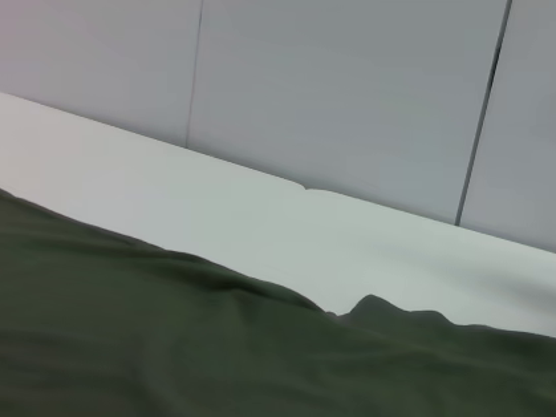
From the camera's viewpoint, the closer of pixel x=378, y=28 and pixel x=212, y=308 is pixel x=212, y=308.
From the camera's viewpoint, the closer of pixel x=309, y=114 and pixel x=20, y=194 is pixel x=20, y=194.
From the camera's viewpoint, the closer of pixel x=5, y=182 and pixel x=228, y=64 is pixel x=5, y=182.
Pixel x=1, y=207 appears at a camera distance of seventy-five centimetres.
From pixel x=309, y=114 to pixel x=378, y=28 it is thirteen centimetres.
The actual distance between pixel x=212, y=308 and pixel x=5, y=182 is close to thirty-three centimetres.
